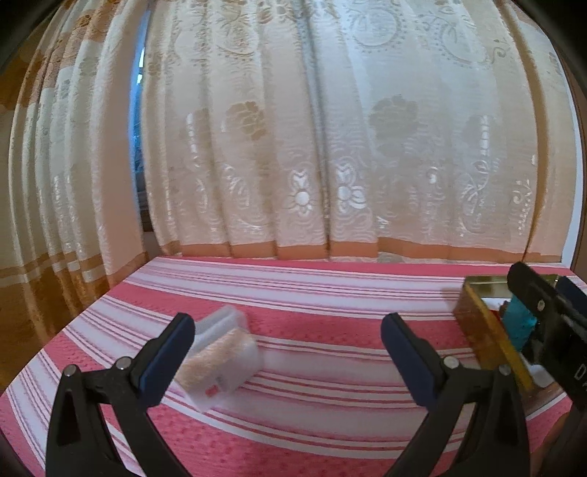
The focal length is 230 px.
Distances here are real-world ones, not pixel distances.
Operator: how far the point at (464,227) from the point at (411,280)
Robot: Around 17.3 cm.
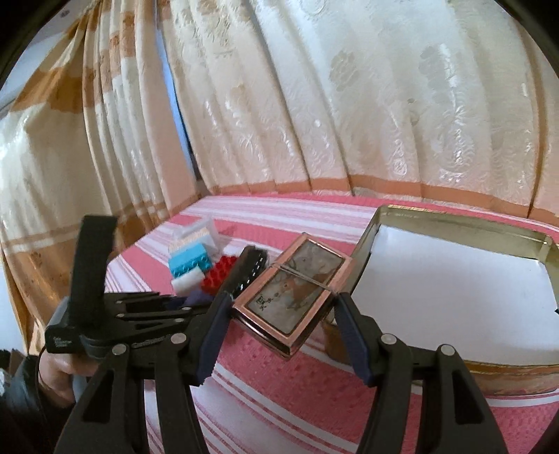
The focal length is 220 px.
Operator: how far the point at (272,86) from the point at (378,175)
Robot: Around 28.5 cm.
